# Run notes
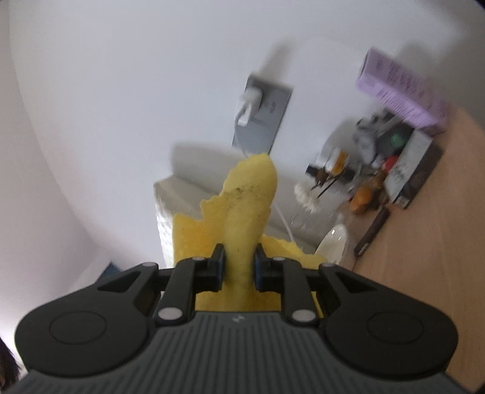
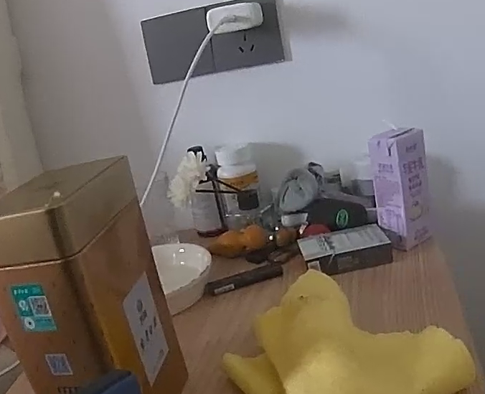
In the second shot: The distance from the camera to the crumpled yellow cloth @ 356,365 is 30 cm.
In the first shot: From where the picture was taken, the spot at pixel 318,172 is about 43 cm away.
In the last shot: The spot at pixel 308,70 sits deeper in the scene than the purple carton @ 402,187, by 12 cm.
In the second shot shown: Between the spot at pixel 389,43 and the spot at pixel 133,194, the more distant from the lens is the spot at pixel 389,43.
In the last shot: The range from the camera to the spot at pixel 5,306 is 29 cm.
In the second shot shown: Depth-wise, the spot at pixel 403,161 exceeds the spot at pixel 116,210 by 18 cm.
